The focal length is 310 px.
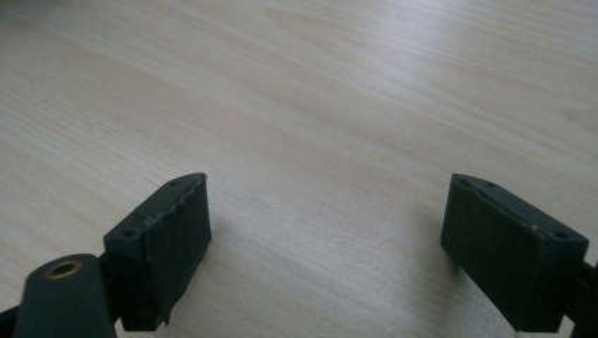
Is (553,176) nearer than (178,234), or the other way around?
(178,234)

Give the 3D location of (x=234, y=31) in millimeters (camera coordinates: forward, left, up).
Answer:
(151, 32, 68)

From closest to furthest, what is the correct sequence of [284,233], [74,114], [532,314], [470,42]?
[532,314] < [284,233] < [74,114] < [470,42]

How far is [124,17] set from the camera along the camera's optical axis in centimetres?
15.6

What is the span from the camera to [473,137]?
0.400 feet

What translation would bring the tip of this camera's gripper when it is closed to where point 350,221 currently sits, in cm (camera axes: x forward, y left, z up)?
(-0.8, -0.9, -1.2)

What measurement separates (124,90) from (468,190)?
136 millimetres

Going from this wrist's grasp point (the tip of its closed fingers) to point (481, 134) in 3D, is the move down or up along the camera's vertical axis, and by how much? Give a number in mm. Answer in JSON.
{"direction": "up", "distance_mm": 20}

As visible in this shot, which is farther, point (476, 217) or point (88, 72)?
point (88, 72)

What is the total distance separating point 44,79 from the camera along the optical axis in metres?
0.135

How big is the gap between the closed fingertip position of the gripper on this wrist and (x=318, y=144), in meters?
0.018

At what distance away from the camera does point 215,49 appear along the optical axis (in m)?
0.145

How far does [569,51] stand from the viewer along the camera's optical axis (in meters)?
0.147

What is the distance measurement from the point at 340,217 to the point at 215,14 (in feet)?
0.407

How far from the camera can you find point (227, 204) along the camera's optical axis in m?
0.107

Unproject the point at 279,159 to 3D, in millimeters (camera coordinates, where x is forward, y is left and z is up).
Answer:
(116, 7, 3)

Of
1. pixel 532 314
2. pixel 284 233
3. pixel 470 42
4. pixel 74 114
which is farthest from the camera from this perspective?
pixel 470 42

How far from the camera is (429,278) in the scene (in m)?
0.096

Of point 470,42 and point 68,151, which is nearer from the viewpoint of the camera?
point 68,151

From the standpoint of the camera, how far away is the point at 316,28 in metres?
0.153

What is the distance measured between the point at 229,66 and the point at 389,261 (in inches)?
4.17

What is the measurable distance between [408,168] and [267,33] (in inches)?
3.74

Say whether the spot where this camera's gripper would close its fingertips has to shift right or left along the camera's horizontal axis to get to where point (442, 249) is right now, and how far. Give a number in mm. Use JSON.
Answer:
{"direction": "right", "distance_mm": 38}

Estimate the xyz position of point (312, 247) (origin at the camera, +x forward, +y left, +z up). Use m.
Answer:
(0.100, -0.005, -0.026)

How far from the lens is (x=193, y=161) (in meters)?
0.115

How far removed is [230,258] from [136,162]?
5.3 centimetres

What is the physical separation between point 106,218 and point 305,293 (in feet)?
0.235
